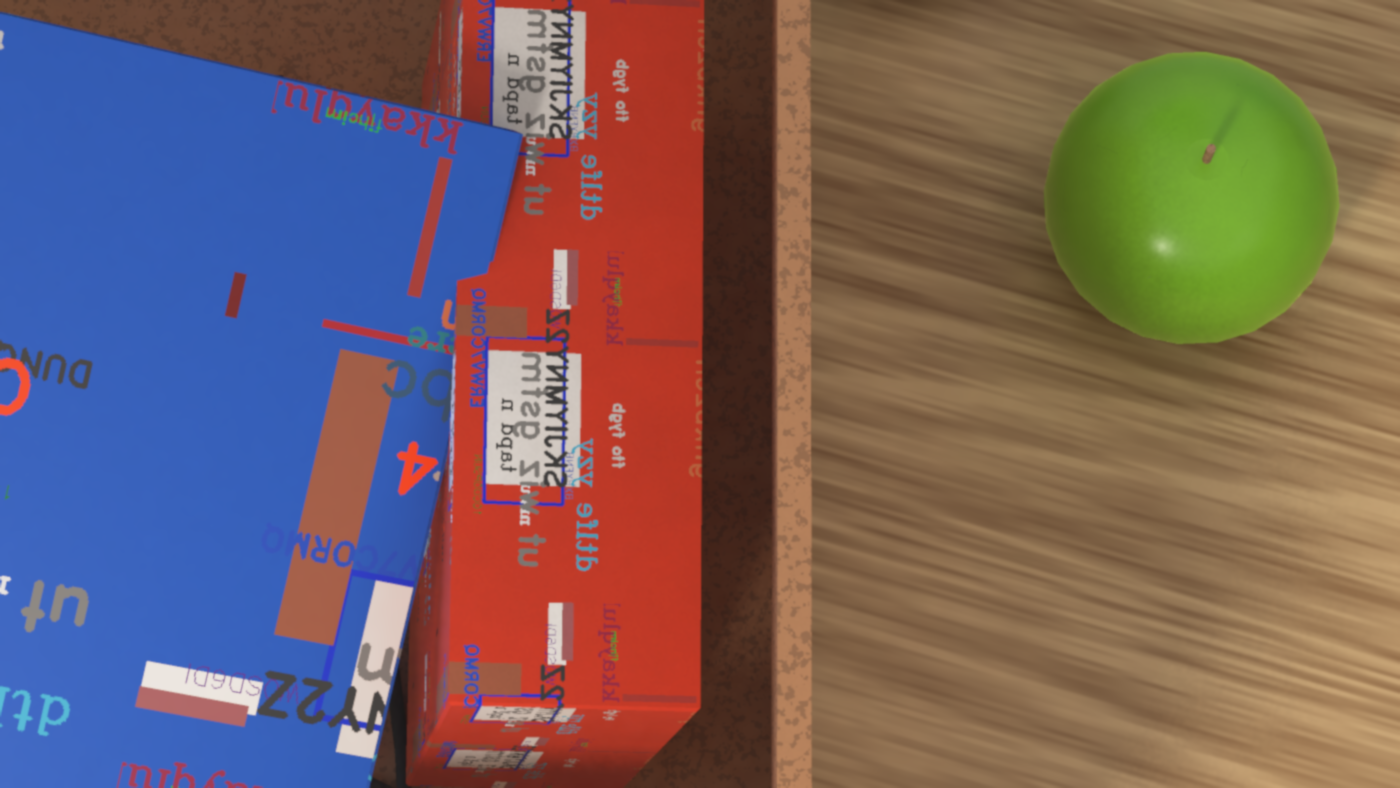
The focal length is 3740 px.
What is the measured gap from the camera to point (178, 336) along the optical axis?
0.899m

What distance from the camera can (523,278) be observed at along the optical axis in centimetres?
91.5

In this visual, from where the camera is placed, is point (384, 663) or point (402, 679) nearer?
point (384, 663)

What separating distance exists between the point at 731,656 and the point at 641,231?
0.177 meters

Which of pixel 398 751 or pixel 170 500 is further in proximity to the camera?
pixel 398 751

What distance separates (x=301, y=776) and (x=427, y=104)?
8.72 inches

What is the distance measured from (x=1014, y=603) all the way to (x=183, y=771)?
0.262 metres

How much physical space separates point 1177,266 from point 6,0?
13.96 inches

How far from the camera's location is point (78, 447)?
897mm

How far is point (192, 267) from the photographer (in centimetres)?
89.7

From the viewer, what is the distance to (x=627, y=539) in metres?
0.904

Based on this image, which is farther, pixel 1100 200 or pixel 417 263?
pixel 1100 200

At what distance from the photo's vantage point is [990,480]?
106.9cm

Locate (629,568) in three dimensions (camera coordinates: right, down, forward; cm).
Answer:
(-1.7, 4.2, 90.3)

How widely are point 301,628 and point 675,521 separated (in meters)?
0.096

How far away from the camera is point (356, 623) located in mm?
920

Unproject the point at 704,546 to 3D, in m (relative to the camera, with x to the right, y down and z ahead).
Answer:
(0.001, 0.043, 1.062)

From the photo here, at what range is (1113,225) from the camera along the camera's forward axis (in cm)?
101.8

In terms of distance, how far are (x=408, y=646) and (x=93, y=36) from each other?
9.49 inches

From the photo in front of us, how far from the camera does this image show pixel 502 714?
2.965ft

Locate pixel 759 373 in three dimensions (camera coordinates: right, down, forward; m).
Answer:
(0.017, -0.006, 1.074)
